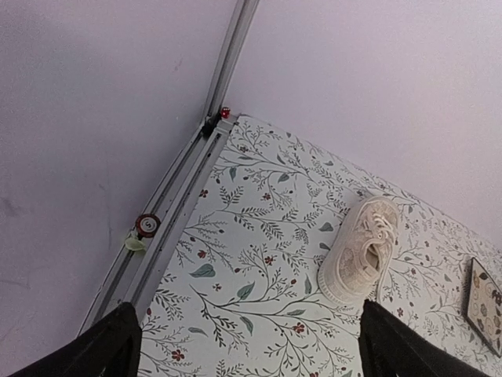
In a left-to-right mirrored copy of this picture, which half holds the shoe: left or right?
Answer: left
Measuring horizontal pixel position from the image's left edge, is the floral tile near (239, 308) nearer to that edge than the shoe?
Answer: yes
